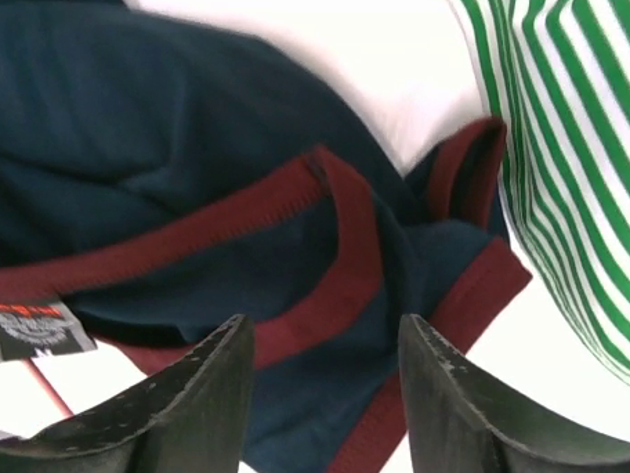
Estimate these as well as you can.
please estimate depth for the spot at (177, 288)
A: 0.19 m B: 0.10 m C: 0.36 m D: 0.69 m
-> A
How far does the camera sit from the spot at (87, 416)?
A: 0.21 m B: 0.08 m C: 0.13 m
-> B
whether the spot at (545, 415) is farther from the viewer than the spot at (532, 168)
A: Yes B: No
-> B
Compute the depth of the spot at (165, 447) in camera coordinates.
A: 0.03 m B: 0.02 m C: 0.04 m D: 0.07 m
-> D
